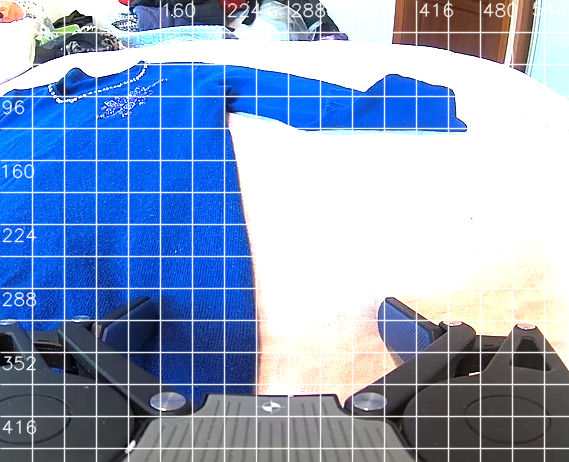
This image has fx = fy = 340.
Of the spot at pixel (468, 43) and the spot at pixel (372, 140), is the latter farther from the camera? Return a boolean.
false

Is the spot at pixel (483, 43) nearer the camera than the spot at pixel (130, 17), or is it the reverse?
The spot at pixel (130, 17) sits closer.

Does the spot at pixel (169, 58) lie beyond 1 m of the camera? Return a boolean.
false

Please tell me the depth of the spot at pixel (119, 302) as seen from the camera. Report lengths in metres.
Approximately 0.136 m.

